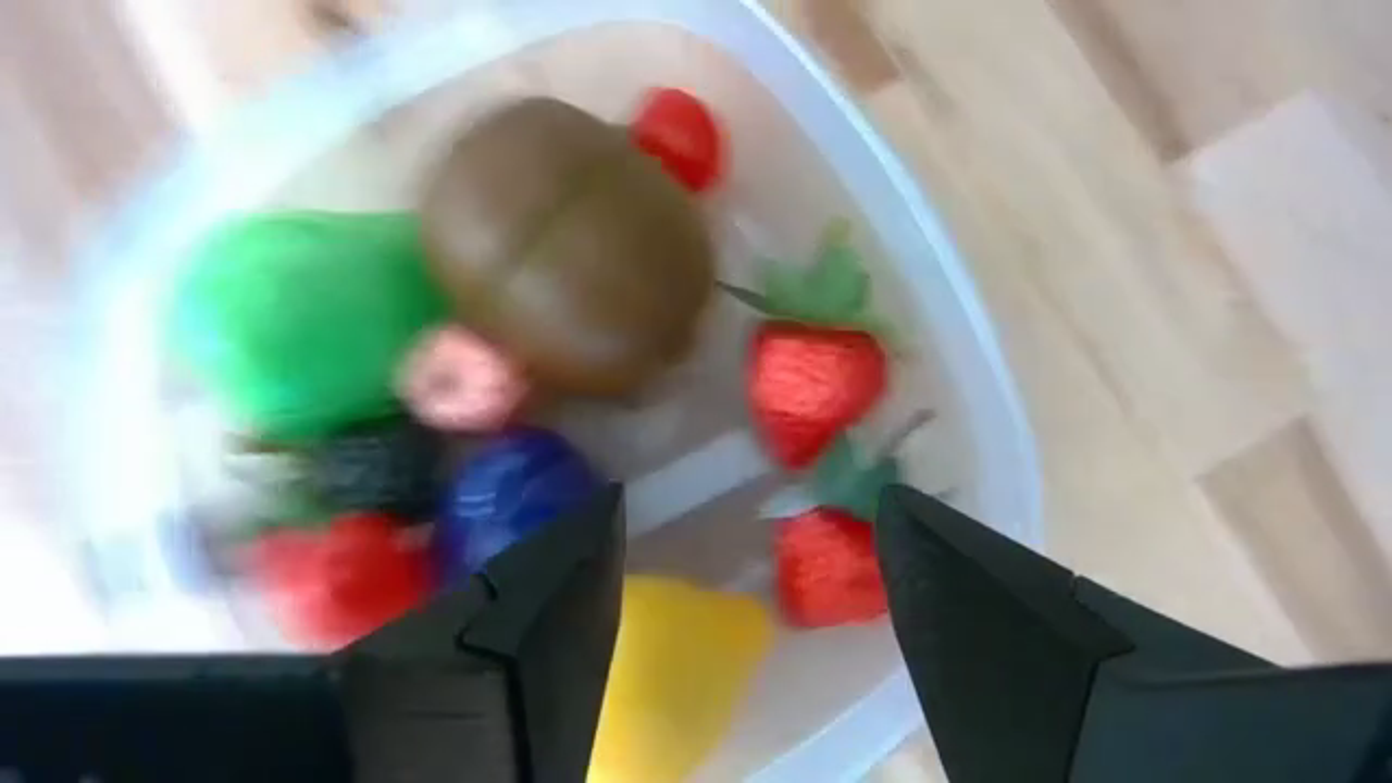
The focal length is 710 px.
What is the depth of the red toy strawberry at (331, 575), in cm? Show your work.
Real size ≈ 2.8 cm
Edges: (273, 605), (405, 539)
Apparent size = √((405 − 273)² + (605 − 539)²) = 148 px
Distance = focal length × real size ÷ apparent size = 710 × 2.8 ÷ 148 = 13.4 cm
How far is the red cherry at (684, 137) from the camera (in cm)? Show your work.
Real size ≈ 2.2 cm
Edges: (645, 103), (720, 169)
Apparent size = √((720 − 645)² + (169 − 103)²) = 100 px
Distance = focal length × real size ÷ apparent size = 710 × 2.2 ÷ 100 = 15.6 cm
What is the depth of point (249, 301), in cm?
13.1
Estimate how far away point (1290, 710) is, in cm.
4.2
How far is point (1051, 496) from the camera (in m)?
0.17
